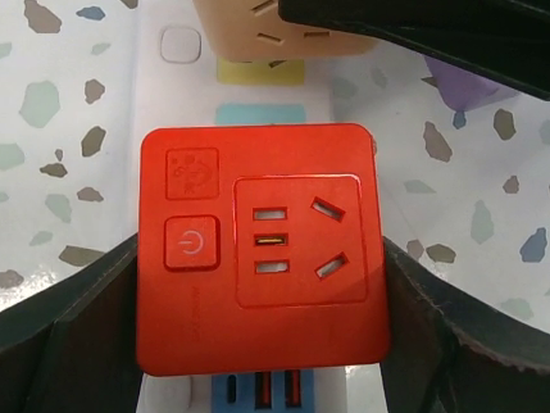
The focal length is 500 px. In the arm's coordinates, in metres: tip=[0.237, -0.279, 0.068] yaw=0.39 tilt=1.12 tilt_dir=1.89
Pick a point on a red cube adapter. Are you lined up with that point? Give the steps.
Red cube adapter: at (262, 277)
Where the gripper would land if lowered vertically: (263, 245)
Error right in the picture ≈ -0.004 m
Error up in the picture ≈ -0.011 m
Picture right, in the arm's axes = (cos(yaw), sin(yaw)) = (cos(0.39), sin(0.39)) = (0.925, 0.380)
Picture up, in the arm's axes = (-sin(yaw), cos(yaw)) = (-0.380, 0.925)
Move = error right · picture right + error up · picture up = -0.004 · (0.925, 0.380) + (-0.011) · (-0.380, 0.925) = (0.000, -0.012) m
Target = tip + move = (0.237, -0.279) + (0.000, -0.012) = (0.237, -0.291) m
Distance to move = √(0.000² + (-0.012)²) = 0.012 m
Lined up (within 0.02 m)? 0.012 < 0.02, so yes
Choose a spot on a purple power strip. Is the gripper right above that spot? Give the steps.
Purple power strip: at (467, 91)
Where the gripper would land if lowered vertically: (263, 245)
Error right in the picture ≈ 0.100 m
Error up in the picture ≈ 0.079 m
Picture right, in the arm's axes = (cos(yaw), sin(yaw)) = (cos(0.39), sin(0.39)) = (0.925, 0.380)
Picture up, in the arm's axes = (-sin(yaw), cos(yaw)) = (-0.380, 0.925)
Move = error right · picture right + error up · picture up = 0.100 · (0.925, 0.380) + 0.079 · (-0.380, 0.925) = (0.062, 0.111) m
Target = tip + move = (0.237, -0.279) + (0.062, 0.111) = (0.299, -0.168) m
Distance to move = √(0.062² + 0.111²) = 0.127 m
Lined up (within 0.02 m)? 0.127 ≥ 0.02, so no
